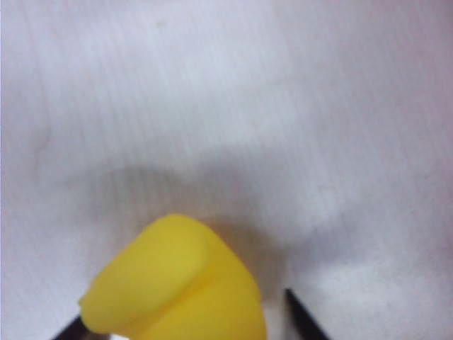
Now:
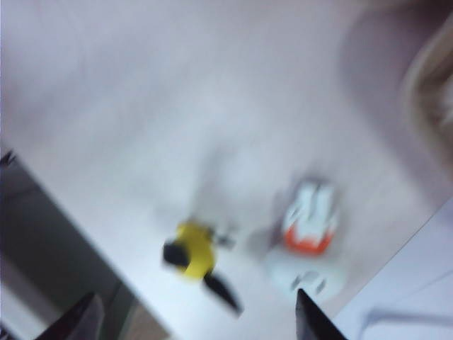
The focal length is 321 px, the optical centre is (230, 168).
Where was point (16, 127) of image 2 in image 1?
out of view
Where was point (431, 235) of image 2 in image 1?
out of view
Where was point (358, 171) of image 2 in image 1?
out of view
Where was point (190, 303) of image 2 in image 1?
out of view
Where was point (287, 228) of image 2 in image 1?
out of view
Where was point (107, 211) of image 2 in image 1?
out of view
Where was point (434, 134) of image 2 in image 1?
out of view
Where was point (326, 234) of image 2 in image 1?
out of view
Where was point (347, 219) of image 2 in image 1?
out of view
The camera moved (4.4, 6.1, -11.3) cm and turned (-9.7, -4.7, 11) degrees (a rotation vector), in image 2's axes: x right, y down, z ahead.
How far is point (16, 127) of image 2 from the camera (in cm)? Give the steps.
Same point in image 1: out of view, so can't triangulate
Depth ≈ 23.9 cm
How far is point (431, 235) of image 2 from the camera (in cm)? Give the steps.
Same point in image 1: out of view, so can't triangulate
Depth ≈ 24.0 cm
